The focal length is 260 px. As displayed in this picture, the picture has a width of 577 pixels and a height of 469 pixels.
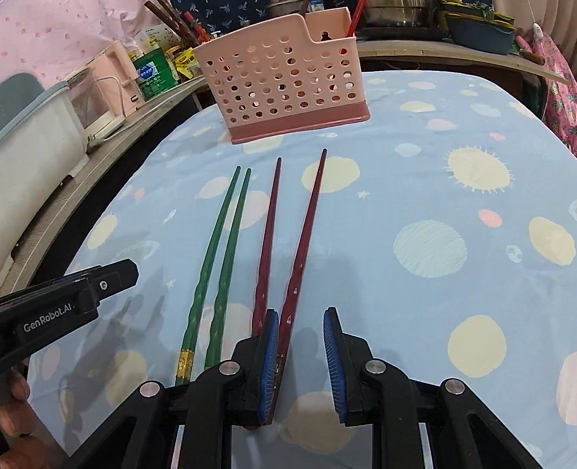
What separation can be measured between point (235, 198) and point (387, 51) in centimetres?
54.5

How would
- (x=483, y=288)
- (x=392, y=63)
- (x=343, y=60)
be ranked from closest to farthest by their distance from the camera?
1. (x=483, y=288)
2. (x=343, y=60)
3. (x=392, y=63)

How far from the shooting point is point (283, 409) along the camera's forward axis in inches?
4.41

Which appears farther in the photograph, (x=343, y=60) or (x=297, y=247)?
(x=343, y=60)

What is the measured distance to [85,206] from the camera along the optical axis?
0.348m

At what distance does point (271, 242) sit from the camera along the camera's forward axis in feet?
0.625

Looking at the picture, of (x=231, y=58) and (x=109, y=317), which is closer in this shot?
(x=109, y=317)

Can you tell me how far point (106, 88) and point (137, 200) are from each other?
51.8 centimetres

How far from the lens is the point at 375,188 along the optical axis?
200 mm

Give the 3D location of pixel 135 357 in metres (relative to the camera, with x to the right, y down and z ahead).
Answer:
(-0.117, 0.089, 0.157)

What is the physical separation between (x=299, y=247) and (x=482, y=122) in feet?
0.891

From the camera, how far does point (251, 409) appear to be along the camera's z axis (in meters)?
0.061

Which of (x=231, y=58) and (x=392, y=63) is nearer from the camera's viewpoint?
(x=231, y=58)

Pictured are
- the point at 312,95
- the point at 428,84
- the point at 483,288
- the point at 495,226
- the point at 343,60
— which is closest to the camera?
the point at 483,288

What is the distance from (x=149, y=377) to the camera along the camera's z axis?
0.143 metres

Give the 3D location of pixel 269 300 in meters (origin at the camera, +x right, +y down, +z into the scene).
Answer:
(-0.012, 0.041, 0.159)

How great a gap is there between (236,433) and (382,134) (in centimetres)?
28.6

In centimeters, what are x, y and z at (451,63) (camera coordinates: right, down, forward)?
(42.1, -46.7, 49.0)

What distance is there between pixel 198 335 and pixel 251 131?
0.258 metres

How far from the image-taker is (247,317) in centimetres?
15.6

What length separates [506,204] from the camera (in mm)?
150

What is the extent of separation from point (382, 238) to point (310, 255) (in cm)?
4.9

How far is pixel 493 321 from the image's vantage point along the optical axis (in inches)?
4.14
